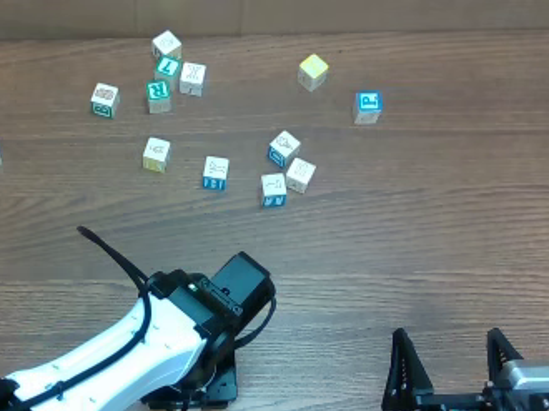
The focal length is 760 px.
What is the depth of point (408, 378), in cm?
69.5
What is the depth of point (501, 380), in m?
0.758
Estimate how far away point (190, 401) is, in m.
0.778
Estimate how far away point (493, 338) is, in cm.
75.8
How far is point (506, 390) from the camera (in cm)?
74.2
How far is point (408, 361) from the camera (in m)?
0.710
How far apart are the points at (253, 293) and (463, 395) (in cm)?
21.0
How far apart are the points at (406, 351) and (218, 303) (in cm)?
20.9
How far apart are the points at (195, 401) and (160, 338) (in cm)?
22.6
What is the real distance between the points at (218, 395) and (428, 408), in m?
0.206
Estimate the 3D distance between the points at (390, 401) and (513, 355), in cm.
12.7
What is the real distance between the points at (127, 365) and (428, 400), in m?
0.303
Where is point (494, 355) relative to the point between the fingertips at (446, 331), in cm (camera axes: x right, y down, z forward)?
5.0, 2.3, 0.5
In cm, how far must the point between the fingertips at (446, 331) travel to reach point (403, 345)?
5.6
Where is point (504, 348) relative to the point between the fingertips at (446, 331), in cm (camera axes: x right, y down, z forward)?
5.2, 1.6, -1.3
